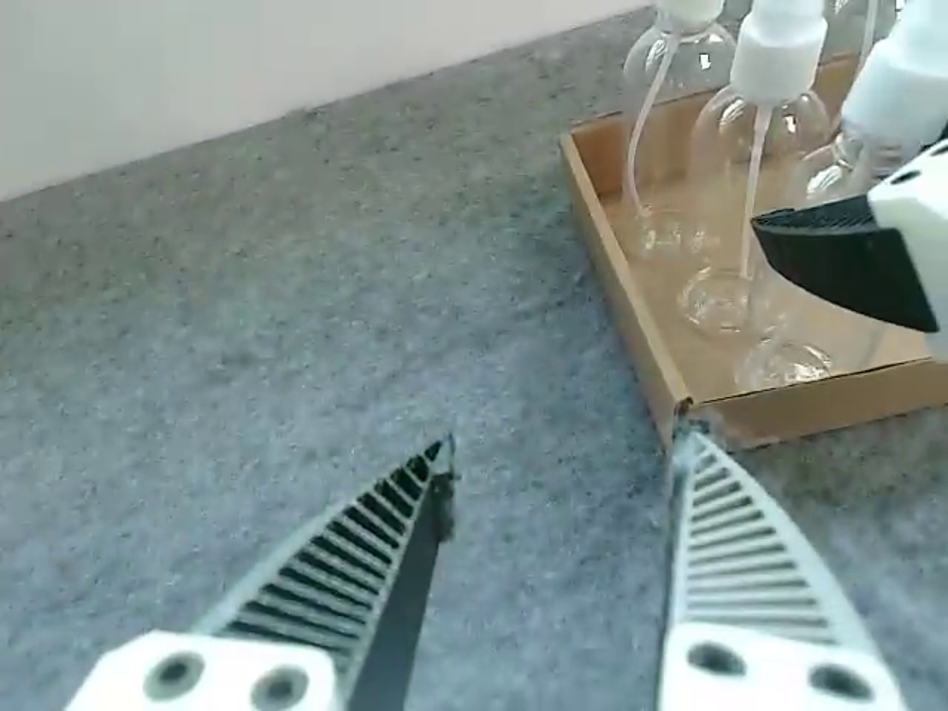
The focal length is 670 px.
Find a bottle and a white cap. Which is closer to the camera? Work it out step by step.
Bottle: pixel (751, 134), depth ≈ 20.0 cm
White cap: pixel (781, 37), depth ≈ 17.7 cm
Depths: 17.7 < 20.0
Answer: white cap
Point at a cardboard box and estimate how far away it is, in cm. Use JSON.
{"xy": [670, 385], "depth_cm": 21.4}
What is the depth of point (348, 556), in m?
0.098
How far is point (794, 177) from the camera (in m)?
0.206
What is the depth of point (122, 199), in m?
0.404
